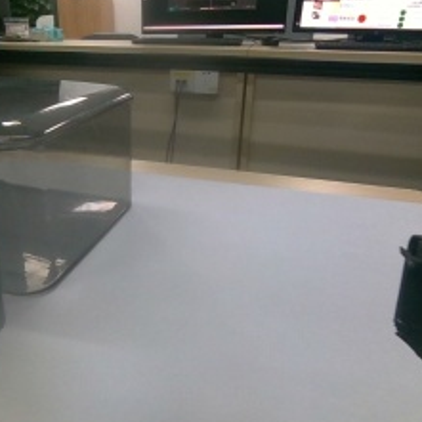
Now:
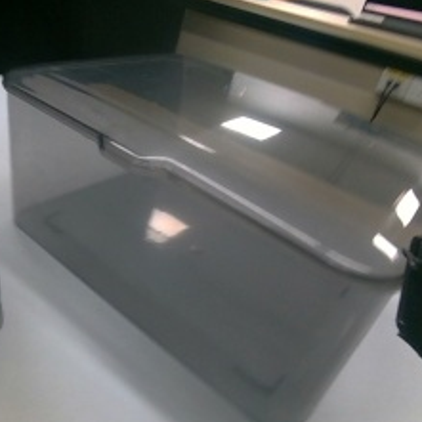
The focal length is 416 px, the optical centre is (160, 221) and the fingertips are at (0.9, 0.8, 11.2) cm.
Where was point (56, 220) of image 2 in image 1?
out of view
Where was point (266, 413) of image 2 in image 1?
[17, 285]
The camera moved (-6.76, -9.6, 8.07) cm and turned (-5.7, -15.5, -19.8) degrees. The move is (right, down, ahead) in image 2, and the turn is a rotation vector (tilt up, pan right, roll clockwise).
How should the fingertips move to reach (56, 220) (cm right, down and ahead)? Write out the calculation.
In image 1: out of view, so can't triangulate
Estimated depth ≈ 25.3 cm
Right of the camera = (x − centre x) × depth ÷ focal length = (56 − 160) × 25.3 ÷ 416 = -6.3 cm
Down from the camera = (y − centre y) × depth ÷ focal length = (220 − 221) × 25.3 ÷ 416 = -0.1 cm
Offset = (right, down, depth) − fingertips = (-6.3, -0.1, 25.3) − (0.9, 0.8, 11.2) = (-7.2, -0.9, 14.1) cm
Between the fingers? no
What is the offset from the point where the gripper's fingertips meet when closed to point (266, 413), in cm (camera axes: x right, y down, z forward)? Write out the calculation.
In image 1: (17, 285)
Lens distortion: small
Without the rotation = (17, 285) rotated by (5.7, 15.5, 19.8) degrees = (128, 211)
Shift in y = 211 − 413 = -202 px
Pixels from centre = 211 − 221 = -10 px
Depth = (focal length × move down − pixels from centre × move ahead) ÷ shift = (416 × (-9.6) − (-10) × 8.07) ÷ (-202) = (-3993.6 − (-80.7)) ÷ (-202) = -3912.9 ÷ (-202) = 19.4 cm
Right of the camera = (x − centre x) × depth ÷ focal length = (266 − 160) × 19.4 ÷ 416 = 4.9 cm
Down from the camera = (y − centre y) × depth ÷ focal length = (413 − 221) × 19.4 ÷ 416 = 9.0 cm
Offset = (right, down, depth) − fingertips = (4.9, 9.0, 19.4) − (0.9, 0.8, 11.2) = (4.0, 8.2, 8.2) cm
Between the fingers? no
